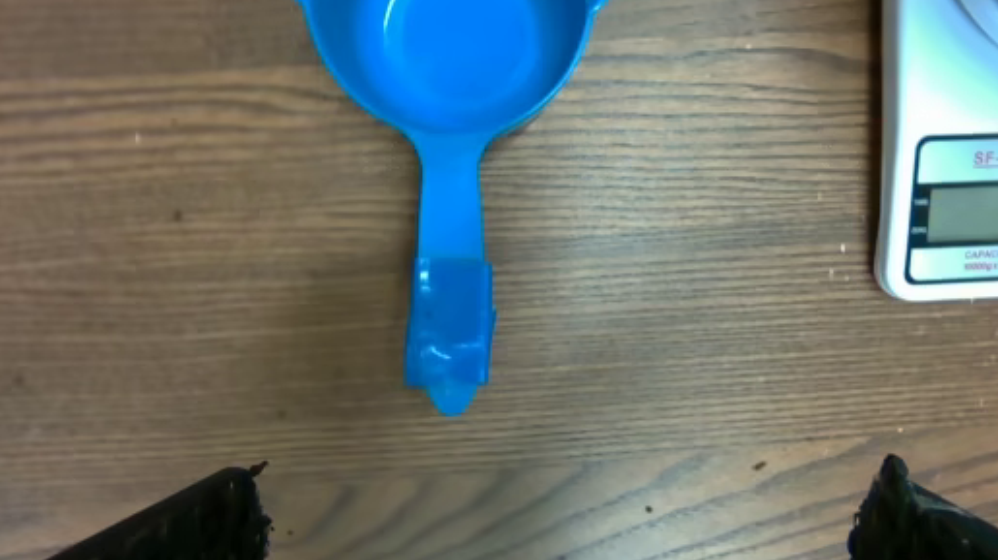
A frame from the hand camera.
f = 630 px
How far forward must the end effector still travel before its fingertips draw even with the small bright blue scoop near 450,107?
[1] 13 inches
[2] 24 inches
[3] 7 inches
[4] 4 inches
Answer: 3
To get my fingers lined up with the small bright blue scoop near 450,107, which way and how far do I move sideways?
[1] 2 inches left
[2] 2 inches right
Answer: 1
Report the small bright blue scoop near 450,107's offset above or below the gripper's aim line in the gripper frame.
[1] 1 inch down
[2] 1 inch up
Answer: 2
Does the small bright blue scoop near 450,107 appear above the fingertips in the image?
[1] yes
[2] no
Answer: 1
